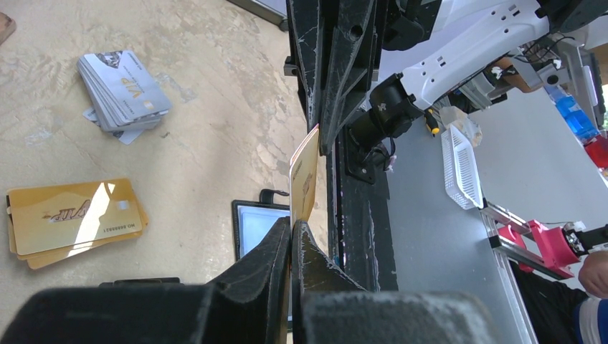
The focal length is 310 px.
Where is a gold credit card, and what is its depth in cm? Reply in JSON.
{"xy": [66, 215], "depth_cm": 25.4}
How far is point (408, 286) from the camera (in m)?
0.510
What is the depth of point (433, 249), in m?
0.611
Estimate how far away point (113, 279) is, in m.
0.272
